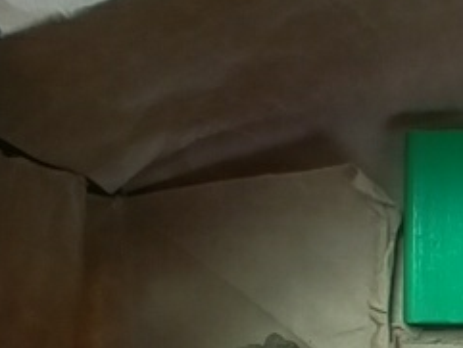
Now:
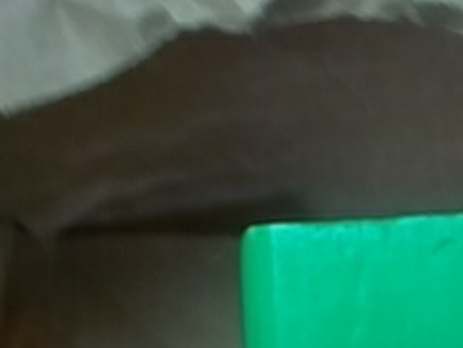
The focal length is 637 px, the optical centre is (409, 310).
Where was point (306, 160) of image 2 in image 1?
[332, 97]
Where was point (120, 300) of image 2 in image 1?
[182, 247]
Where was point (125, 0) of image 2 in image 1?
out of view
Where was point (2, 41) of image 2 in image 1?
out of view
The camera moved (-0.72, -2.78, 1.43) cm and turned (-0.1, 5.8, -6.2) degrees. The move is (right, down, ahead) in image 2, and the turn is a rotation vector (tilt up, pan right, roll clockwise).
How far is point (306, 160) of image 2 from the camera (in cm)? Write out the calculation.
Match in image 1: (332, 97)
Lens distortion: small
Corrected for the turn = (332, 97) rotated by (0.1, -5.8, 6.2) degrees = (290, 82)
Parallax in y = 82 - 160 = -78 px
Pixels from centre = 82 - 310 = -228 px
Depth = (focal length * move down - pixels from centre * move ahead) / parallax = (637 * (-2.78) - (-228) * 1.43) / (-78) = (-1770.86 - (-326.04)) / (-78) = -1444.82 / (-78) = 18.5 cm
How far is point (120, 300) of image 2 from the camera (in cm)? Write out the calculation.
Match in image 1: (182, 247)
Lens distortion: small
Corrected for the turn = (182, 247) rotated by (0.1, -5.8, 6.2) degrees = (115, 214)
Parallax in y = 214 - 300 = -86 px
Pixels from centre = 214 - 310 = -96 px
Depth = (focal length * move down - pixels from centre * move ahead) / parallax = (637 * (-2.78) - (-96) * 1.43) / (-86) = (-1770.86 - (-137.28)) / (-86) = -1633.58 / (-86) = 19.0 cm
